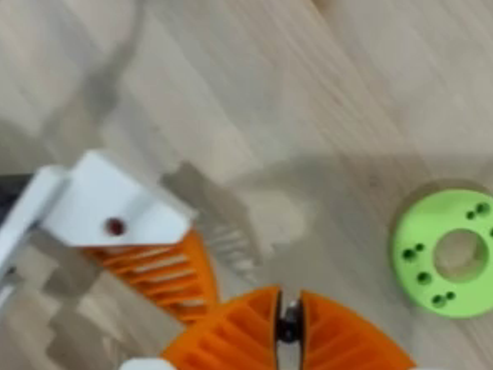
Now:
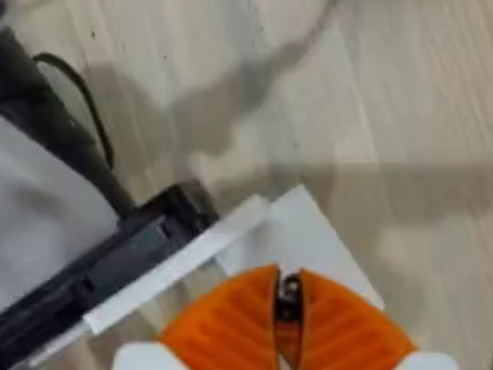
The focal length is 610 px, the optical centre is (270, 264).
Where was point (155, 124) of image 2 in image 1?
[34, 149]
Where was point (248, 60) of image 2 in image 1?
[91, 70]
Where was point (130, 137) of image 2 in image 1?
[18, 167]
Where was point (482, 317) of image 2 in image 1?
[365, 222]
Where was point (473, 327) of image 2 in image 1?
[361, 232]
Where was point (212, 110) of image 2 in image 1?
[76, 122]
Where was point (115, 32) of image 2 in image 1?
out of view
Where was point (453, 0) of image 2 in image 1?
out of view
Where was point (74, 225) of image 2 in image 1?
out of view
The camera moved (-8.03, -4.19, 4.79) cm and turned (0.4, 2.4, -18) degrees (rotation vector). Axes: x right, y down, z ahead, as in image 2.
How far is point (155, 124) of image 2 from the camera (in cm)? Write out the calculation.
Same point in image 1: (34, 149)
Lens distortion: small
Corrected for the turn = (34, 149) rotated by (-0.4, -2.4, 18) degrees = (52, 79)
Disparity in x = 52 - 155 = -103 px
Pixels from centre = 52 - 270 = -218 px
Depth = (focal length * move right - pixels from centre * move ahead) / disparity = (610 * (-8.03) - (-218) * 4.79) / (-103) = (-4898.3 - (-1044.22)) / (-103) = -3854.08 / (-103) = 37.4 cm
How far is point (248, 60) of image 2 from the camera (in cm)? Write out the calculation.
Same point in image 1: (91, 70)
Lens distortion: small
Corrected for the turn = (91, 70) rotated by (-0.4, -2.4, 18) degrees = (133, 22)
Disparity in x = 133 - 248 = -115 px
Pixels from centre = 133 - 270 = -137 px
Depth = (focal length * move right - pixels from centre * move ahead) / disparity = (610 * (-8.03) - (-137) * 4.79) / (-115) = (-4898.3 - (-656.23)) / (-115) = -4242.07 / (-115) = 36.9 cm
